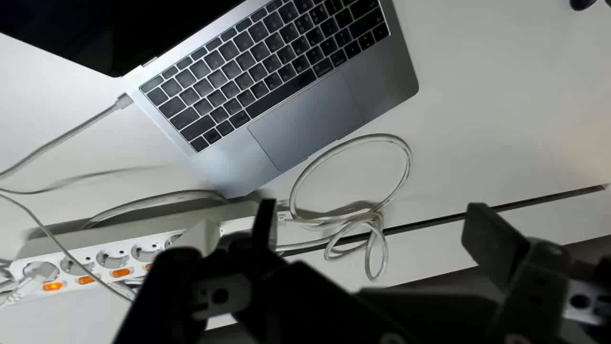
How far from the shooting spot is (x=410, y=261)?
70.8cm

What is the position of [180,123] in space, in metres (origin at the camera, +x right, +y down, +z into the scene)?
(-0.152, -0.059, 0.414)

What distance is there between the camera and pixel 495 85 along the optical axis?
20.19 inches

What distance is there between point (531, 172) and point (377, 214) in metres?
0.310

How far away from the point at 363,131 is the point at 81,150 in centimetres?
35.7

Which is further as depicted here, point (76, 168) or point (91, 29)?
point (76, 168)

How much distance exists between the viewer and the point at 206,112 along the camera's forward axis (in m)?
0.416

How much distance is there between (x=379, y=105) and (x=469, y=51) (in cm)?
14.0

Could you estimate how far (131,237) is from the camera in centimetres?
45.2

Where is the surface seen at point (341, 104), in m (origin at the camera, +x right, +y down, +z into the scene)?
(0.043, -0.090, 0.460)

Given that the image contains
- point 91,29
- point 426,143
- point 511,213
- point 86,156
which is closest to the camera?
point 91,29

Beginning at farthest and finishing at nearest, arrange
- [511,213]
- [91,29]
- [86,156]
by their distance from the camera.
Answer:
1. [511,213]
2. [86,156]
3. [91,29]

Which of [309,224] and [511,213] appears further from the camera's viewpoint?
[511,213]

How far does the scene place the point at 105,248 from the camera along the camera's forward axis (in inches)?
17.65

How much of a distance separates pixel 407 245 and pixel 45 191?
58.0 cm

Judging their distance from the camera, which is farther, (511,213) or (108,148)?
(511,213)

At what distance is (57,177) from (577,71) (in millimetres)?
740

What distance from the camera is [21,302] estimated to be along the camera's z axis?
510 mm

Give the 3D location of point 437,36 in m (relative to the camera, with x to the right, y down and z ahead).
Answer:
(0.163, -0.174, 0.446)

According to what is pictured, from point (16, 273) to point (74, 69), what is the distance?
26.3 centimetres

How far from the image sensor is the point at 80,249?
1.431 ft

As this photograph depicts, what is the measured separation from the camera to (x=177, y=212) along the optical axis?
0.495 meters

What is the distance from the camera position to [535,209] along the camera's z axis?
71.8 centimetres
